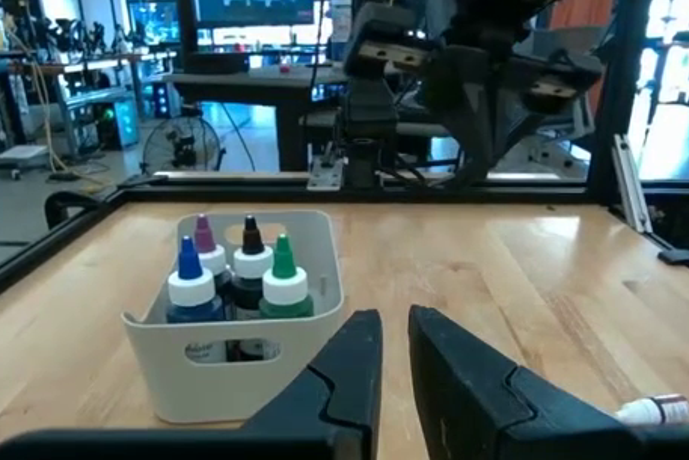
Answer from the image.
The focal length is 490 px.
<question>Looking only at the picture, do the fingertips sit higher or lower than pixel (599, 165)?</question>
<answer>lower</answer>
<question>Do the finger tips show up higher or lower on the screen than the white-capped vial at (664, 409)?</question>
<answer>higher</answer>
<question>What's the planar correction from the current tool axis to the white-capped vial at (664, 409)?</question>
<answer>right: 19.3 cm, down: 15.4 cm</answer>
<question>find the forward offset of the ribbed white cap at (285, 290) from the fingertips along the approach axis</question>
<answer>around 16.3 cm</answer>
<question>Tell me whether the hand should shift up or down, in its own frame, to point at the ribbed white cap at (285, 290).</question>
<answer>down</answer>
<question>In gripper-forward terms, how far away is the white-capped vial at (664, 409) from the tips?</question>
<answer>around 15.6 cm</answer>
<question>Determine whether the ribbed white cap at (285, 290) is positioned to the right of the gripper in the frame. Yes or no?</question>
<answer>no</answer>
